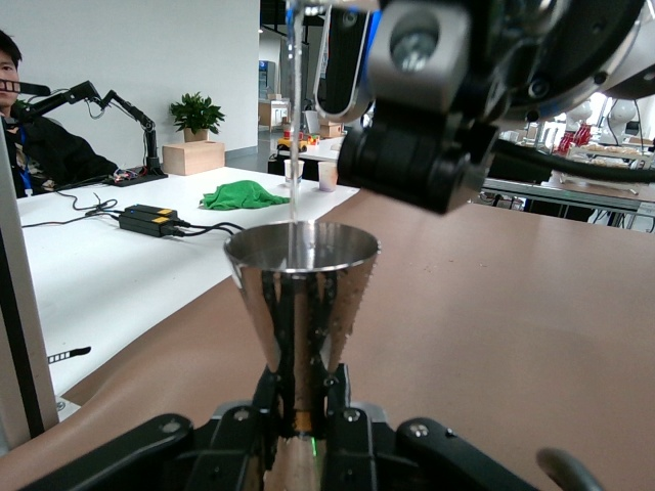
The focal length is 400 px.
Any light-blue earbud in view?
No.
